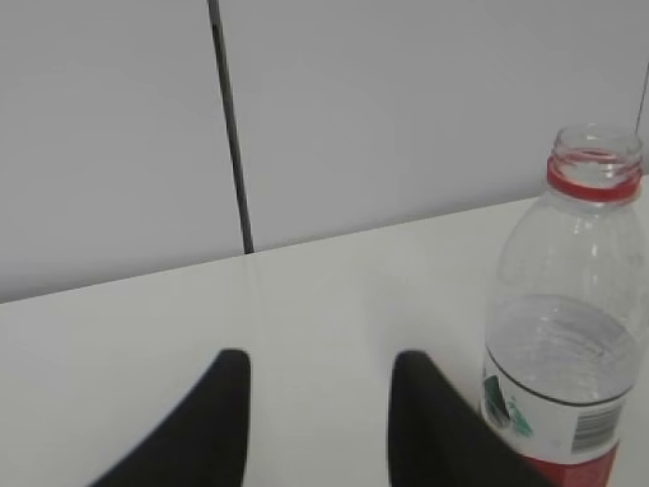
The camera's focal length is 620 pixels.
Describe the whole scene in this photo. An uncapped clear plastic bottle, partly full, stands on a plain white surface at the right. Two dark gripper fingers reach in from the bottom edge. Behind the surface is a plain grey panelled background with a dark vertical gap.
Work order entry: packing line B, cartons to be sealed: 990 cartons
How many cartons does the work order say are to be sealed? 990 cartons
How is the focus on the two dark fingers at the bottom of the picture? Soft and blurry
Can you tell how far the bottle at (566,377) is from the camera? roughly 0.241 m
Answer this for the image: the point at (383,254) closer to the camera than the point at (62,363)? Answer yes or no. no
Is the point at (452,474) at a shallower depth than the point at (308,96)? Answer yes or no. yes
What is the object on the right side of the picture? It is a clear plastic bottle with a red ring around its neck.
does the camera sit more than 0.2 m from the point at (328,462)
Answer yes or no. yes
